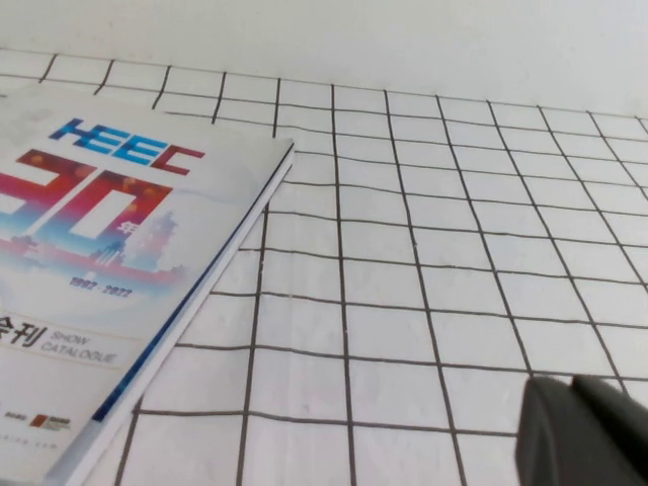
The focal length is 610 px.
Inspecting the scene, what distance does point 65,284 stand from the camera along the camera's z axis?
0.313m

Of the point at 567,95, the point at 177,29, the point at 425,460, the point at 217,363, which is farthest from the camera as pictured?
the point at 567,95

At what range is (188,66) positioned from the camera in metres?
0.545

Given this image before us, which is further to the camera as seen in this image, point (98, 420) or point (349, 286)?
point (349, 286)

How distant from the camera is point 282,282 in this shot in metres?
0.348

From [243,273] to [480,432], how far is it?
0.499 feet

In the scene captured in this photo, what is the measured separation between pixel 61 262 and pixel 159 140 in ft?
0.458

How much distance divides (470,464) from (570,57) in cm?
41.6

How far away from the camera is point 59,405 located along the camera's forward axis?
0.841ft

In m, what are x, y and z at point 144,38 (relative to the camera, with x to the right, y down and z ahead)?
(-0.152, -0.186, 0.528)

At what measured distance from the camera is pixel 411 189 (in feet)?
1.451

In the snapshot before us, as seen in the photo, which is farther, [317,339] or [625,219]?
[625,219]

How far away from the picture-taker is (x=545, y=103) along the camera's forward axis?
581 mm

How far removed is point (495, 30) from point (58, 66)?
37.0cm

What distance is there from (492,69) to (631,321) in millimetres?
283

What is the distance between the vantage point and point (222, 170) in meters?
0.414

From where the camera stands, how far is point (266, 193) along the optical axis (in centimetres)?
40.2

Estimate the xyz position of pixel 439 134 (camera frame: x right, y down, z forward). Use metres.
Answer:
(0.098, -0.102, 0.513)

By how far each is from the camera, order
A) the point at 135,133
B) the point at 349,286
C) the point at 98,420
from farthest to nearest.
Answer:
the point at 135,133
the point at 349,286
the point at 98,420

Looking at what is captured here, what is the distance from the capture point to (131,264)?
1.083 ft

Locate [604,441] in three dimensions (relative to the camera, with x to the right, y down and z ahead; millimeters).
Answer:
(41, 27, 90)

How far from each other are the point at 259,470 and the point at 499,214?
10.27 inches
